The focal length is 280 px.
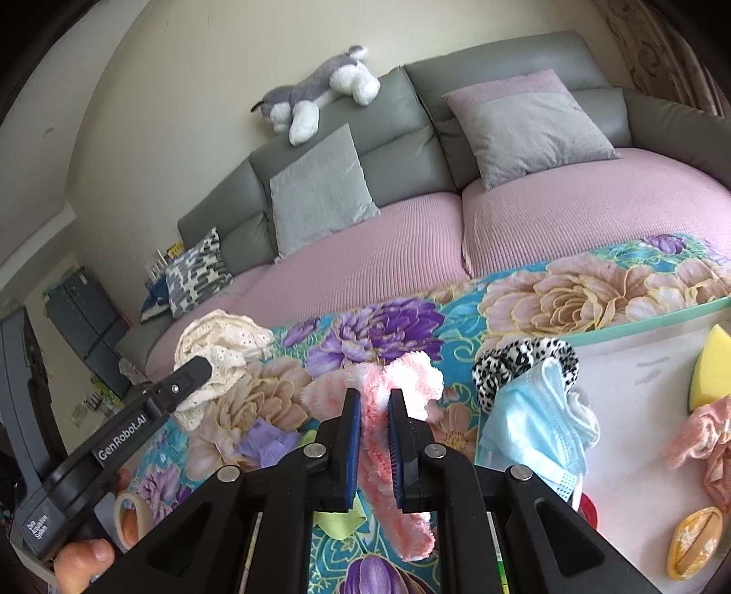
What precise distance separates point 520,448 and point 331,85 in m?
1.198

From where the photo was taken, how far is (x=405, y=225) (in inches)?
24.94

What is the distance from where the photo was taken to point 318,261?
27.93 inches

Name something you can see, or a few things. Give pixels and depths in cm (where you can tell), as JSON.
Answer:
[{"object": "leopard-print scrunchie", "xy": [516, 361], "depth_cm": 18.2}, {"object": "purple paper slip", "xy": [267, 441], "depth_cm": 27.2}, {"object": "white tray", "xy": [640, 389]}, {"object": "blue face mask", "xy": [535, 421], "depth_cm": 14.6}, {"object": "fluffy pink cloth", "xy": [402, 379], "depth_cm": 12.9}]

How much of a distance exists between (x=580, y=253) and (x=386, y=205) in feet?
2.294

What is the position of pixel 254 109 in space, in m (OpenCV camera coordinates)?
(-0.542, -0.997, 0.951)

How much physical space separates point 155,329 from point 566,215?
1.755m

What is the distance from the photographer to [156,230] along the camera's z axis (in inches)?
65.83

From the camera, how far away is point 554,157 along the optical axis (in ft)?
1.611

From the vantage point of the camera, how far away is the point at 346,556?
173 millimetres

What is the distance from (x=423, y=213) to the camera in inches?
26.36

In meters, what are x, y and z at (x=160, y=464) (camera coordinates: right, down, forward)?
(-0.392, 0.265, 0.365)

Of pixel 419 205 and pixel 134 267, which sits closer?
pixel 419 205

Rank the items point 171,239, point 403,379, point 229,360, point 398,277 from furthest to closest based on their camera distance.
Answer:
point 171,239
point 398,277
point 229,360
point 403,379

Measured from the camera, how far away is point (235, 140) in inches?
46.53

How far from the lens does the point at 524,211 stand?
0.432 metres

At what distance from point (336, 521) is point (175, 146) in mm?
2114

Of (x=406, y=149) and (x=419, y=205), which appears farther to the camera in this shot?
(x=406, y=149)
